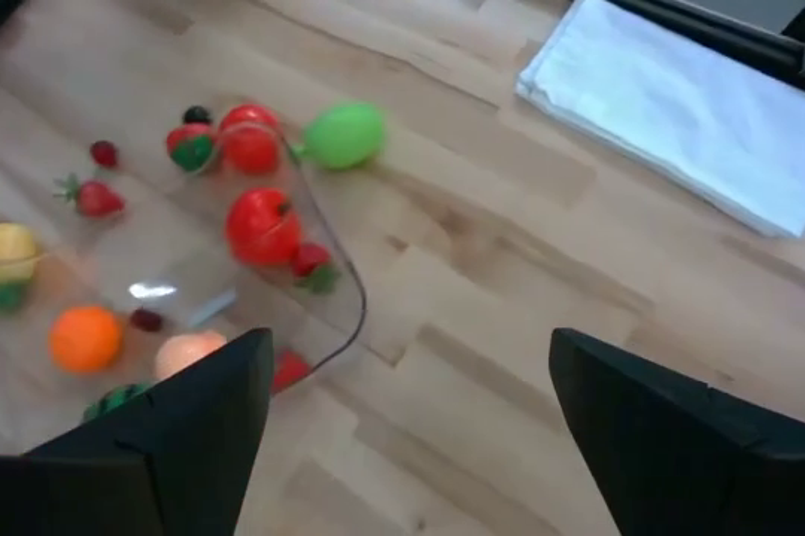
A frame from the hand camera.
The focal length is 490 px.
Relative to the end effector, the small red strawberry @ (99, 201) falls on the left.
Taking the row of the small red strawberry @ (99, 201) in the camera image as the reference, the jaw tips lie below it.
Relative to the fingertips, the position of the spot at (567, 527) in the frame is lower.
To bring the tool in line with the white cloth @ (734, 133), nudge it right.
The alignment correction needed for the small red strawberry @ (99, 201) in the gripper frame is 253 millimetres to the left and 38 millimetres down.
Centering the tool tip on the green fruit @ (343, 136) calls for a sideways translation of 39 millimetres to the left.
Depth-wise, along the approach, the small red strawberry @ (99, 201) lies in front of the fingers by 314 millimetres.
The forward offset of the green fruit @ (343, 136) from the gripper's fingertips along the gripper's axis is 295 millimetres.
